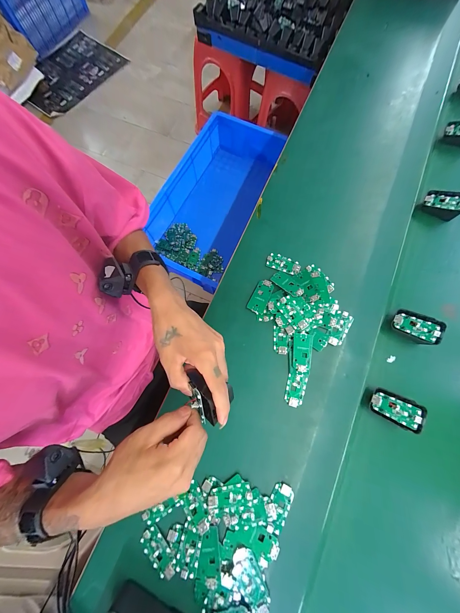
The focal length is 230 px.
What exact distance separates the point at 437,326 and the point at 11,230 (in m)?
0.565

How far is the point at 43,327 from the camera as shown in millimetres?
237

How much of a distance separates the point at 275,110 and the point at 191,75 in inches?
28.55

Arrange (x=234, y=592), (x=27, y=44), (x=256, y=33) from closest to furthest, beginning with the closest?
(x=234, y=592) < (x=256, y=33) < (x=27, y=44)

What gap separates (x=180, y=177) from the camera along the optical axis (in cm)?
82.8

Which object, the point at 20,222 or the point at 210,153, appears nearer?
the point at 20,222

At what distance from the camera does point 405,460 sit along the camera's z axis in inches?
20.77

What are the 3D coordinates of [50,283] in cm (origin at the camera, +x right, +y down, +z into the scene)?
(-18.3, -2.3, 23.0)

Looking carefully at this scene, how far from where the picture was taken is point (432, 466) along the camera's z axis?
1.667 ft

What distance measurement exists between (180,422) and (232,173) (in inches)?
39.70

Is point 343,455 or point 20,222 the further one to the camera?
point 343,455

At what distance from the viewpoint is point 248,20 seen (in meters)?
0.898

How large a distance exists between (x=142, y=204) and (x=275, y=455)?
0.461 m

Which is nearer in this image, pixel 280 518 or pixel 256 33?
pixel 280 518

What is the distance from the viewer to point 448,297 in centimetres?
43.3

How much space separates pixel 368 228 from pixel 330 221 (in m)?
0.079

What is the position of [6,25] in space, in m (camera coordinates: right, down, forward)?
(-1.293, -1.624, 1.305)

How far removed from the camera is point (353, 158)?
1.638 feet

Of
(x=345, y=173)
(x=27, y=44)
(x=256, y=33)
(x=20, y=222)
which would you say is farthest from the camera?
(x=27, y=44)

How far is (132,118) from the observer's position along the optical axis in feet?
4.813

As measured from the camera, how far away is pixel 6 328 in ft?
0.652

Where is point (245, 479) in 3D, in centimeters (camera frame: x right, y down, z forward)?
(2.4, 26.7, 35.0)

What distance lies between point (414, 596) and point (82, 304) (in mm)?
699
